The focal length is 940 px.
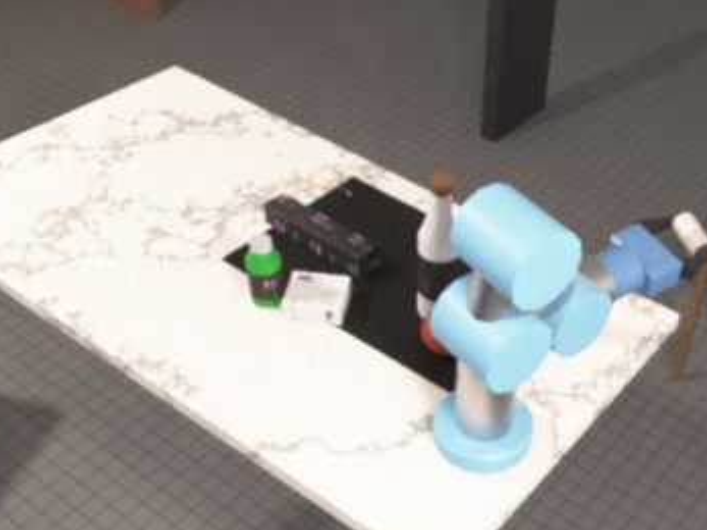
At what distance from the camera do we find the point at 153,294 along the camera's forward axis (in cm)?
146.4

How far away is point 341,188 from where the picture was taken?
64.87 inches

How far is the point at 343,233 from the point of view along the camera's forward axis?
4.926ft

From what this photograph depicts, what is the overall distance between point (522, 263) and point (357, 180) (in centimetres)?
74.8

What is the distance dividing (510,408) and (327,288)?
0.384 meters

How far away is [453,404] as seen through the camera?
1.220m

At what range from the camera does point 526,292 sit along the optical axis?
99.7 cm

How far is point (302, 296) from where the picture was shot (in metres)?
1.406

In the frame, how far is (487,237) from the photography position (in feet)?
3.287

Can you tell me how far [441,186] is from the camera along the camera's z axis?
1.258 meters

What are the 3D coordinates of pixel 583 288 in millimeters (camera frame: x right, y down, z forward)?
(277, 27, 1120)

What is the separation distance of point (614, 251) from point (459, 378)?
0.879ft

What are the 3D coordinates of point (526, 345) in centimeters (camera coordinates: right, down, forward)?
(19.5, 9.0, 105.5)

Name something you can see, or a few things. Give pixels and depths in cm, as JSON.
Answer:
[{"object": "box", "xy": [322, 235], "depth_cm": 149.9}, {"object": "bottle", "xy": [437, 247], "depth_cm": 130.5}]
